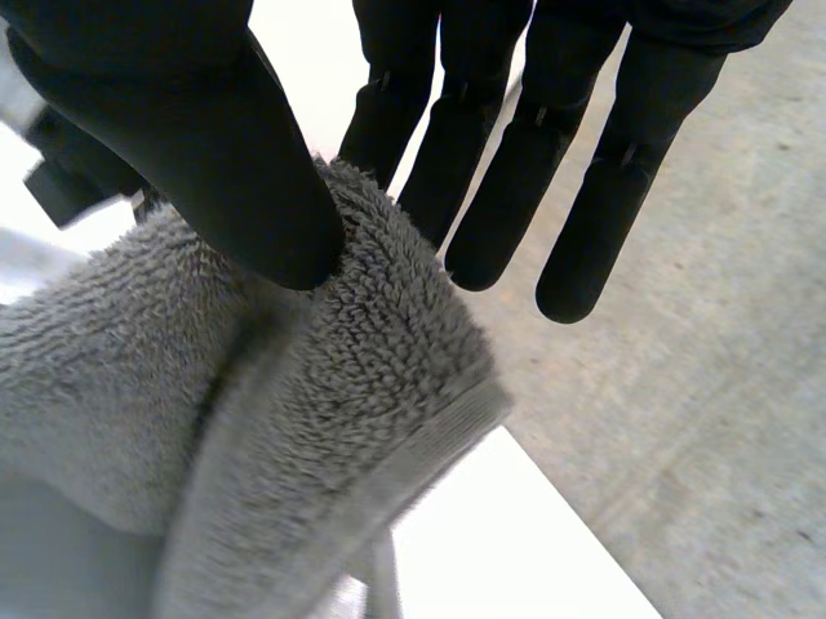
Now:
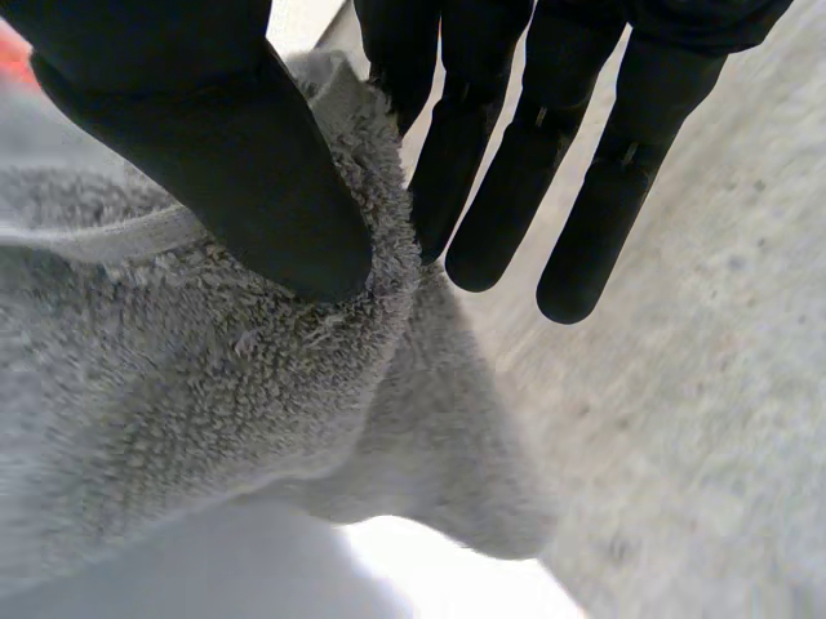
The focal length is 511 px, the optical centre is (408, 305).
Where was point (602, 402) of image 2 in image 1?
[776, 509]
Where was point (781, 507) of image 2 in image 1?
out of view
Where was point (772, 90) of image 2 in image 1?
out of view
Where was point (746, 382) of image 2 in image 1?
out of view
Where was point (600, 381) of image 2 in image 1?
[773, 486]
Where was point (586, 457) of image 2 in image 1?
[761, 566]
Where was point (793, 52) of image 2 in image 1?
out of view
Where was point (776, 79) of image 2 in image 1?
out of view
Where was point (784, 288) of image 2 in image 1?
out of view
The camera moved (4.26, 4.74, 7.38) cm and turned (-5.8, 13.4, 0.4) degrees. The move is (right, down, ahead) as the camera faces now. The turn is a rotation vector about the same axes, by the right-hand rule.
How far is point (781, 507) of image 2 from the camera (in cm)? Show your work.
Match in image 1: out of view, so can't triangulate
Depth ≈ 43.3 cm
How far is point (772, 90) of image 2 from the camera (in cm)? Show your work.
Match in image 1: out of view, so can't triangulate
Depth ≈ 48.3 cm
